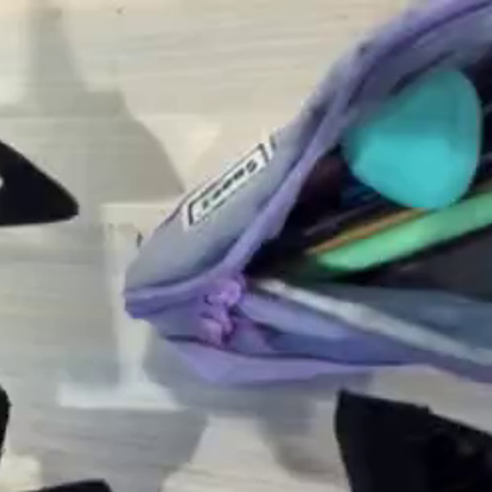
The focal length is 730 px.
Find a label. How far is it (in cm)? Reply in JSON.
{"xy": [230, 182], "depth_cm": 23.6}
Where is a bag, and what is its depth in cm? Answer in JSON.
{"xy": [461, 341], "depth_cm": 19.0}
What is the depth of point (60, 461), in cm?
35.7
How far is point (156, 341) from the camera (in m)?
0.320
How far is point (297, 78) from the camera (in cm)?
27.1
